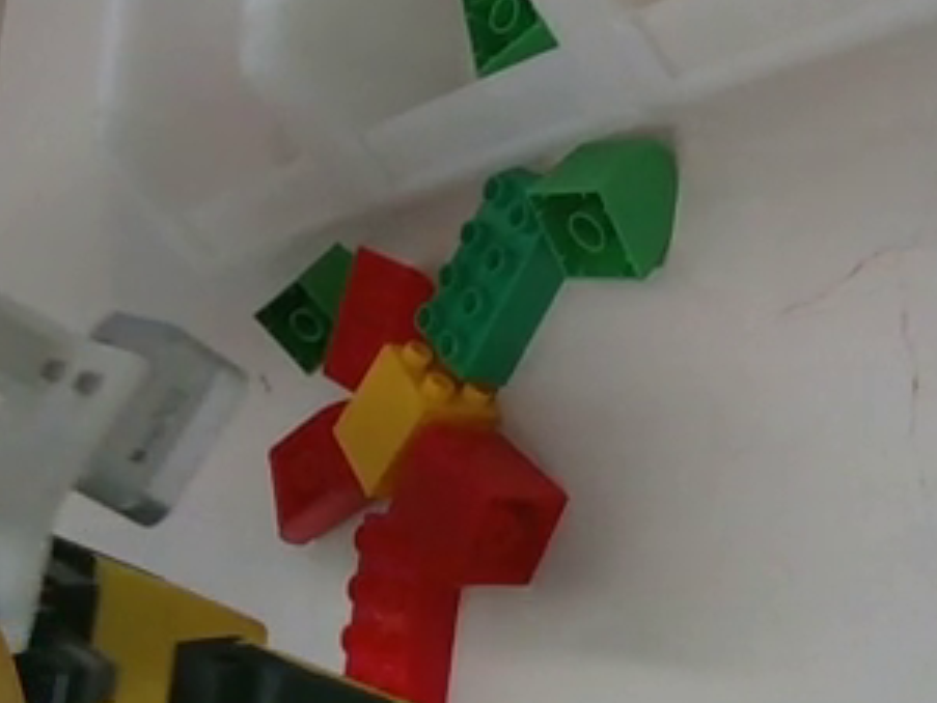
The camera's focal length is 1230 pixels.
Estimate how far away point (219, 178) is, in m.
0.485
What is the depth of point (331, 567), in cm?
44.6
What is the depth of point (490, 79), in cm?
36.0
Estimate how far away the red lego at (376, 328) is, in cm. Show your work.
Physical size ~ 4.4 cm
Edges: (357, 386), (398, 262)
Size in pixels = sqrt((398 - 357)**2 + (386 - 262)**2) = 131 px
Distance from the camera = focal length * physical size / size in pixels = 1230 * 4.4 / 131 = 41.3 cm
